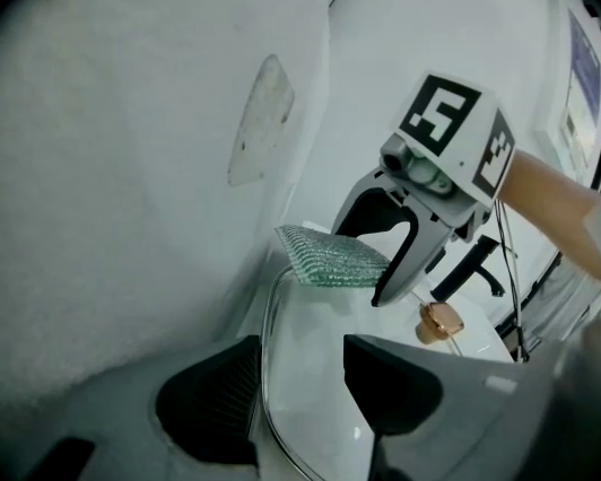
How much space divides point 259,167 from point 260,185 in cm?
1.8

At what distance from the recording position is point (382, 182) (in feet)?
0.549

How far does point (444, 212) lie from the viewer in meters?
0.109

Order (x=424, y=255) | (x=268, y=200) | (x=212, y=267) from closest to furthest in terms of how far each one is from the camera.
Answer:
(x=212, y=267), (x=424, y=255), (x=268, y=200)

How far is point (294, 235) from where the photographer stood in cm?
15.5

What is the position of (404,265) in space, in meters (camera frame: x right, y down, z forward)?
(0.087, 0.020, 0.127)

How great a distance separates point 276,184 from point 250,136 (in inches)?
3.62

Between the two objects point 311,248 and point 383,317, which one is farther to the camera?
point 383,317

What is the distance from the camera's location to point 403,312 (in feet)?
0.754

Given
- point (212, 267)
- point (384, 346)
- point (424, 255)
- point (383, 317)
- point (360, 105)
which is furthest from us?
point (360, 105)

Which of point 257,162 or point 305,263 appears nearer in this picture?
point 257,162

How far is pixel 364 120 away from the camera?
0.896 feet

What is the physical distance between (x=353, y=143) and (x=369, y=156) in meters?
0.040

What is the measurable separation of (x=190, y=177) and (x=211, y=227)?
3.0cm

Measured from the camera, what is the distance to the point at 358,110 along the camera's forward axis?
0.266m

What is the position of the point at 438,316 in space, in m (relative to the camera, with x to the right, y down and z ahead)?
(0.117, 0.062, 0.111)

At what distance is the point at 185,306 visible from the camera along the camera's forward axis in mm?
67

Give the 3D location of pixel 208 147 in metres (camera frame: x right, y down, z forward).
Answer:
(-0.029, -0.030, 0.048)

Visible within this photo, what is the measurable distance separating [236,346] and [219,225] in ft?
0.210

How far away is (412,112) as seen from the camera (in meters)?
0.105

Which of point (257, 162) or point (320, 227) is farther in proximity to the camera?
point (320, 227)

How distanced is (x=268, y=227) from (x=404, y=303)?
25.3cm

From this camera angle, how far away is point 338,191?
1.102ft
